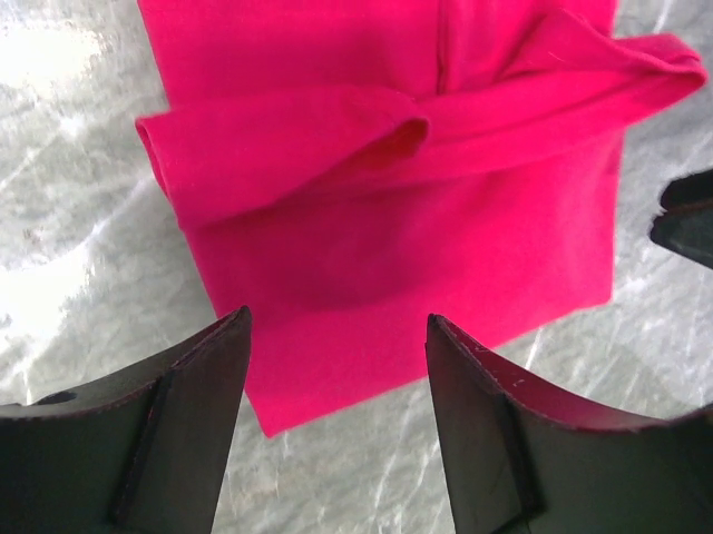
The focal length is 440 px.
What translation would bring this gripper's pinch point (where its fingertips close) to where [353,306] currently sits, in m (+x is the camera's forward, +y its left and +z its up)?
(0.035, -0.005, 0.002)

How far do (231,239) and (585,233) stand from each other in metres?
0.174

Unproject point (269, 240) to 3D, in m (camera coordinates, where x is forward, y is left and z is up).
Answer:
(0.161, 0.032, 0.011)

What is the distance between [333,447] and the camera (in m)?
0.235

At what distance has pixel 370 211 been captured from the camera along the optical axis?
0.170m

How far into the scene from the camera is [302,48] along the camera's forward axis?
0.150 metres

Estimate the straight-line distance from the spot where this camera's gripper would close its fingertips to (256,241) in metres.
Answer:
0.042

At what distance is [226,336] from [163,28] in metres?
0.097

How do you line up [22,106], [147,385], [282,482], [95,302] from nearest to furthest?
[147,385] → [22,106] → [95,302] → [282,482]

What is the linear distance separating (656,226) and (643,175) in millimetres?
110

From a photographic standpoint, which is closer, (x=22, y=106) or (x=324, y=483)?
(x=22, y=106)

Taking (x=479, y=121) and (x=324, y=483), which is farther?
(x=324, y=483)

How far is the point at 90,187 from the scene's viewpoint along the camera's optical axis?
5.79 inches

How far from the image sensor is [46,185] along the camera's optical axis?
142 mm

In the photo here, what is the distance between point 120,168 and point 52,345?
7.1cm

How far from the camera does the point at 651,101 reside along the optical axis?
18.3 cm

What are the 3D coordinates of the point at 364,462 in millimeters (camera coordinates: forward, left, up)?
(249, -6, -110)

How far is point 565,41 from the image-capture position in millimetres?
170

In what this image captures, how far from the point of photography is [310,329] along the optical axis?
0.598ft

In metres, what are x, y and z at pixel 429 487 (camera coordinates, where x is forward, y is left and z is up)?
(0.282, -0.049, -0.142)

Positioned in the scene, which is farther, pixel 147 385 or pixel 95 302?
pixel 95 302

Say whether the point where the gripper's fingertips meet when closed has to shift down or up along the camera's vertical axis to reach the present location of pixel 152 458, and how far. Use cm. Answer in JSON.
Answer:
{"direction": "down", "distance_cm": 1.7}

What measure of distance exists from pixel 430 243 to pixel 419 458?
0.501 feet

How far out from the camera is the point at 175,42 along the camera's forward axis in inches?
5.35

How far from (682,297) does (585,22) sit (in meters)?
0.252

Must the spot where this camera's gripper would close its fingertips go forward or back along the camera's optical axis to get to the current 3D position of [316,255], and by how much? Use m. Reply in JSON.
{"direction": "forward", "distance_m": 0.020}

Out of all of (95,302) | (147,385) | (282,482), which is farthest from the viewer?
(282,482)
